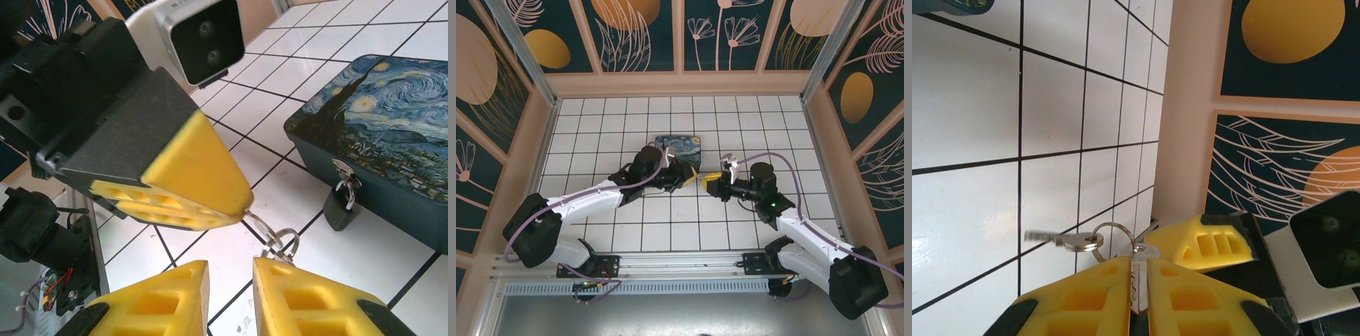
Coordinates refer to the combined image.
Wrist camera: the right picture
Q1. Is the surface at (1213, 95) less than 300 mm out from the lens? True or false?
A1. false

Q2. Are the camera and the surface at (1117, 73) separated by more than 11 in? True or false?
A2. true

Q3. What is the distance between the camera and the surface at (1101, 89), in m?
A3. about 0.370 m

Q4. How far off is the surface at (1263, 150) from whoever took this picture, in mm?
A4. about 592 mm

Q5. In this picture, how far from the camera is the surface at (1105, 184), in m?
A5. about 0.426 m

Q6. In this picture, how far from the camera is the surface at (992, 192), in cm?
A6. about 23.9 cm

